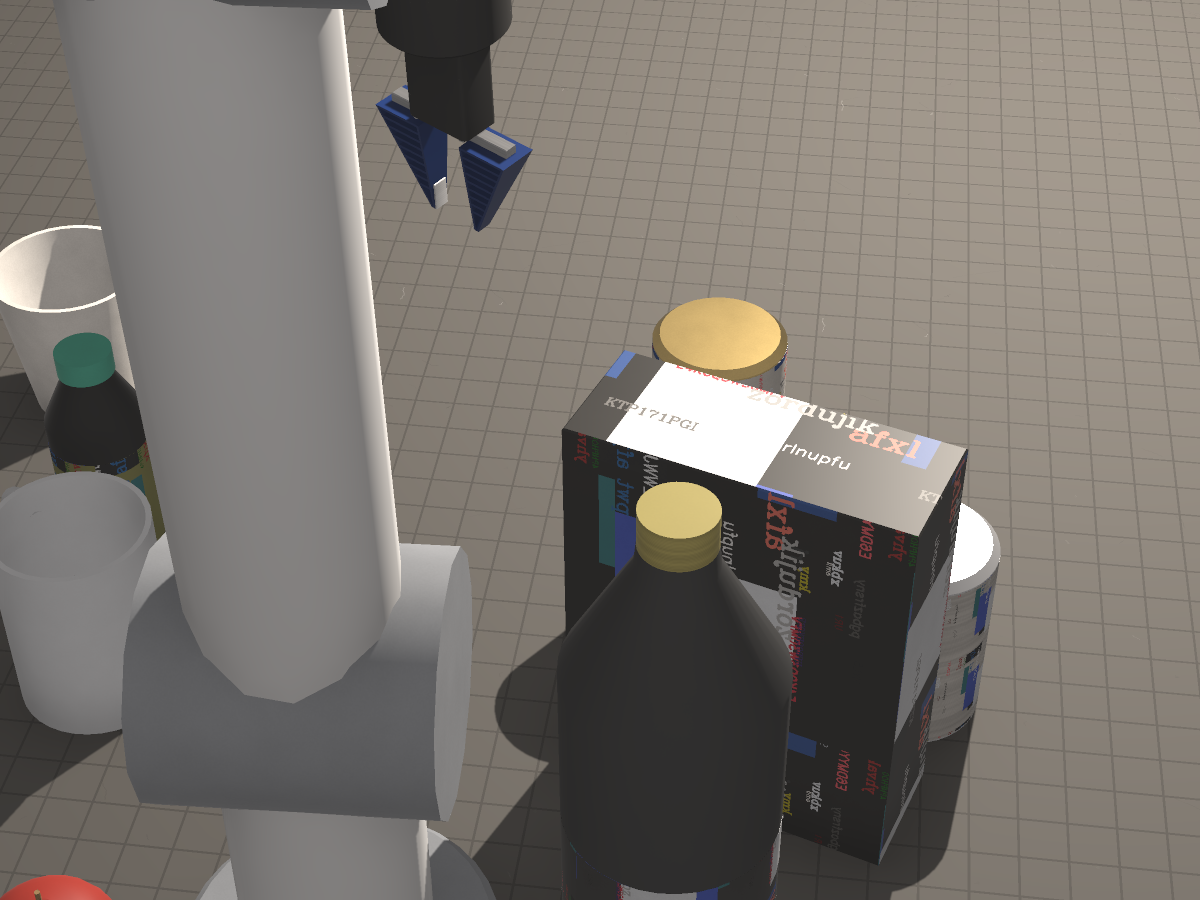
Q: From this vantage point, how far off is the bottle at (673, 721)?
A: 0.755 m from the camera.
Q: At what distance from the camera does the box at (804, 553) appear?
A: Approximately 0.912 m.
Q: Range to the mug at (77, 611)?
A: 1.026 m or so.
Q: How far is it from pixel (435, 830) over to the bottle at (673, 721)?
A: approx 0.308 m
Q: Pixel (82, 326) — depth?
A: The depth is 1.217 m.
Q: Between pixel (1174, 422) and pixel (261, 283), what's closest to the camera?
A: Pixel (261, 283) is closer.
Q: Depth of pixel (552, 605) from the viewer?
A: It's about 1.151 m away.
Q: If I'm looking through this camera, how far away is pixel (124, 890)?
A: 1.004 m from the camera.
